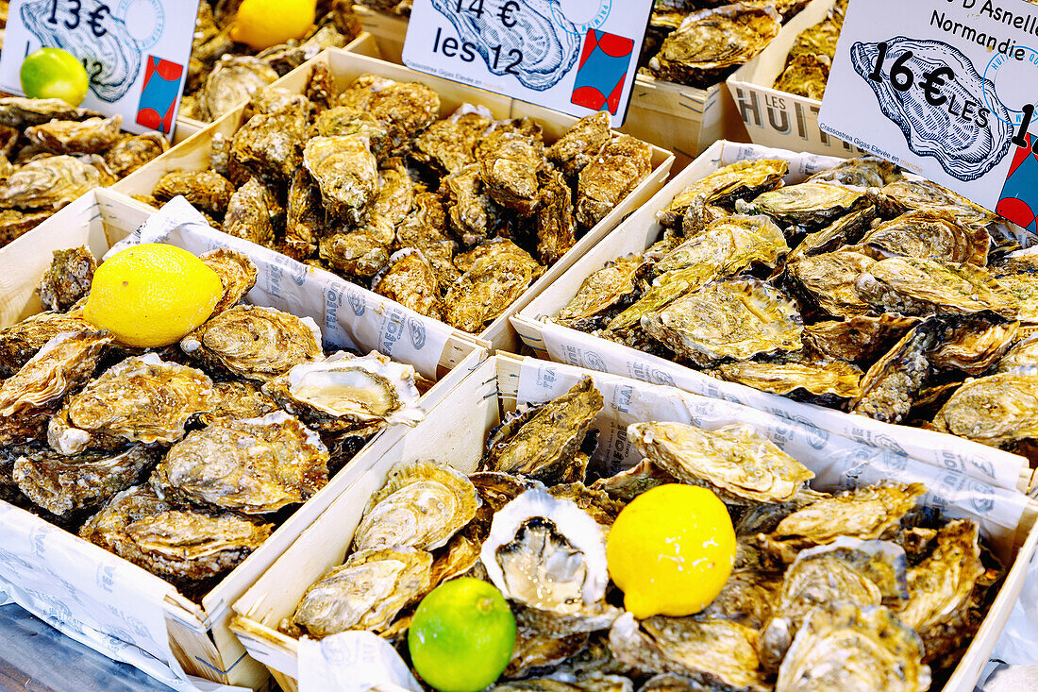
The wooden crate near [448, 103] is how far from the camera?
(A) 89.1 centimetres (B) 312.6 centimetres (C) 166.9 centimetres
-> (A)
The pile of oyster near [410, 189] — depth?
(A) 53.8 centimetres (B) 77.8 centimetres
-> (B)
How wide is the yellow lemon near [152, 295], so I know how far to open the claw?
(A) 1.1 centimetres (B) 1.9 centimetres (C) 3.3 centimetres (D) 5.6 centimetres
-> (D)
Does a 10 centimetres opening suffice to grasp the green lime near [54, 75] across its width?
(A) Yes (B) No
-> (A)
